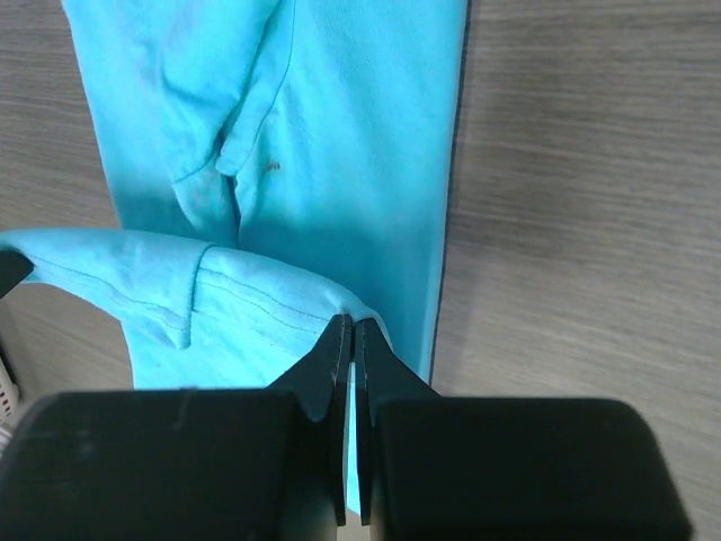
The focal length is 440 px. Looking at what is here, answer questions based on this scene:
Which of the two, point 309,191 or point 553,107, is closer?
point 553,107

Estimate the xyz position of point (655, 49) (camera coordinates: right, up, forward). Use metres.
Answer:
(0.083, 0.062, 0.123)

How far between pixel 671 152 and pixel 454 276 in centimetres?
8.4

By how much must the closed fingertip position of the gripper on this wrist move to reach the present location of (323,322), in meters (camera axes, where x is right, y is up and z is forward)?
(-0.011, -0.001, 0.005)

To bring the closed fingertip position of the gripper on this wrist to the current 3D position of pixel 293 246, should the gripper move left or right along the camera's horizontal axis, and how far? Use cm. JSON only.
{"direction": "left", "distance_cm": 2.9}

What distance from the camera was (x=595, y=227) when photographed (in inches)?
5.87

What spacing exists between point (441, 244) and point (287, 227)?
71mm

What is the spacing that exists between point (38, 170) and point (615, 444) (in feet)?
1.21

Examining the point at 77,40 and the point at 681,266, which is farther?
the point at 77,40

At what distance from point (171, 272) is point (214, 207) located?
0.117ft

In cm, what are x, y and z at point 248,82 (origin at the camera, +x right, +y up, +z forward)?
(-4.5, 7.5, 17.5)

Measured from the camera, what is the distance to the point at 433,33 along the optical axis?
143 mm

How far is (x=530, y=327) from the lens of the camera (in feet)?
0.58

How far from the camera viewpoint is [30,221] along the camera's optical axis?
0.33m

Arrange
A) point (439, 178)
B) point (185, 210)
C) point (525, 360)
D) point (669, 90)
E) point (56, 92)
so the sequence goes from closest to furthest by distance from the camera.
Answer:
point (669, 90) → point (439, 178) → point (525, 360) → point (185, 210) → point (56, 92)

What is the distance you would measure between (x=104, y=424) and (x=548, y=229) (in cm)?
15.3

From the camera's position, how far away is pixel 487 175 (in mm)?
159

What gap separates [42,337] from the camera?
41.3 cm

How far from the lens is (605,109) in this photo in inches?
5.29

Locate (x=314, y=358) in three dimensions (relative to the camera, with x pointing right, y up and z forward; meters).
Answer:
(-0.011, -0.020, 0.100)

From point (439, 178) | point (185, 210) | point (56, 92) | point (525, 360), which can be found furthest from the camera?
point (56, 92)

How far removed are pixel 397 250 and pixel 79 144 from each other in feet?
0.71

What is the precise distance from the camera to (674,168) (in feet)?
0.43

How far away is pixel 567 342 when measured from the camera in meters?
0.17

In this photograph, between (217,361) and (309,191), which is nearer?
(309,191)

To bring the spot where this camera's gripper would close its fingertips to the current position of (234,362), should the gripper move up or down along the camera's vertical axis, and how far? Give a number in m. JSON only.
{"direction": "down", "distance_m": 0.027}

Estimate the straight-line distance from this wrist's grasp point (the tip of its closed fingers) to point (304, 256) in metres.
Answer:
0.06
